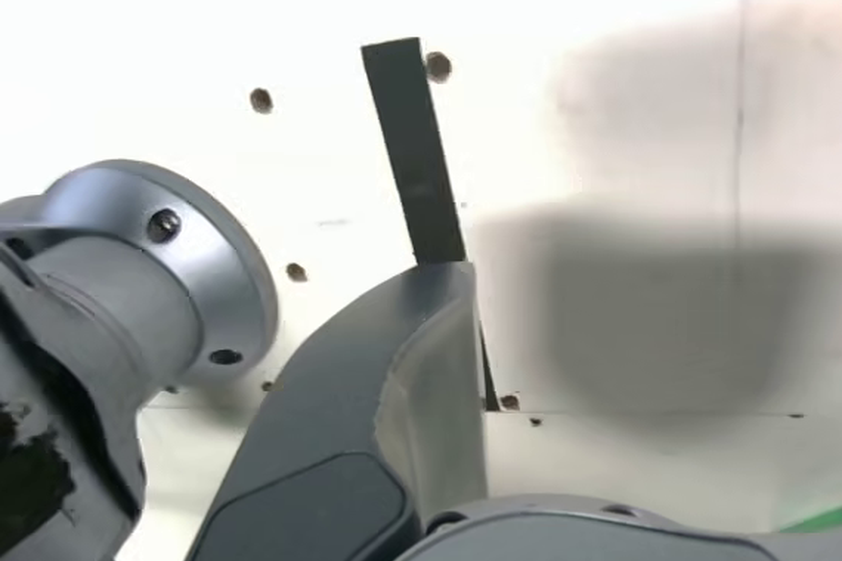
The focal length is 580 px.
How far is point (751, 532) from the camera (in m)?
0.257
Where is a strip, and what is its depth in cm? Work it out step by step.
Position in the image: (415, 152)
Opposite edges: (389, 159), (441, 147)
Size in pixels = sqrt((441 - 389)**2 + (159 - 147)**2) = 53 px
Real size ~ 1.9 cm
Distance from the camera = focal length * real size / size in pixels = 580 * 1.9 / 53 = 20.8 cm
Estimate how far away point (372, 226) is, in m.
0.214
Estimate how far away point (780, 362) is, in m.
0.209
